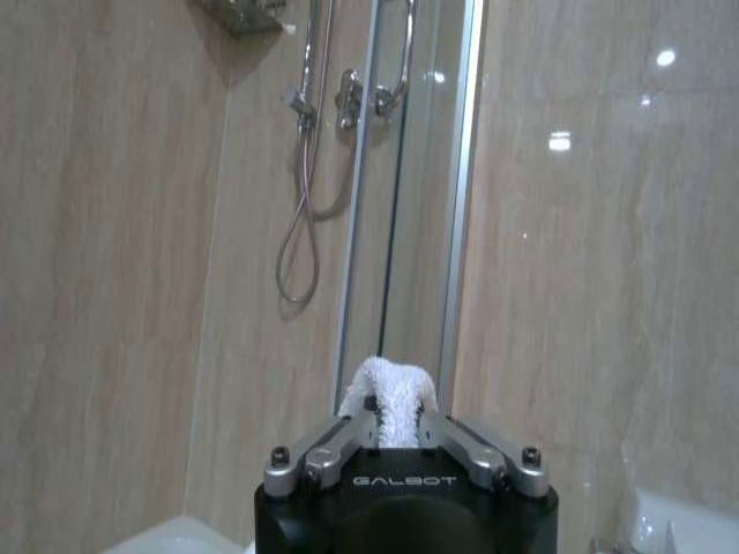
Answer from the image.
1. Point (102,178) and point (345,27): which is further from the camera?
point (345,27)
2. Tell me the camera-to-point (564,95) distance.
79.4 cm
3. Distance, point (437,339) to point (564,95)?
47.9 cm
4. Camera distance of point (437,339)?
87.5 cm
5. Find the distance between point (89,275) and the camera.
88.6 cm
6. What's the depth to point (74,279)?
85.7 cm
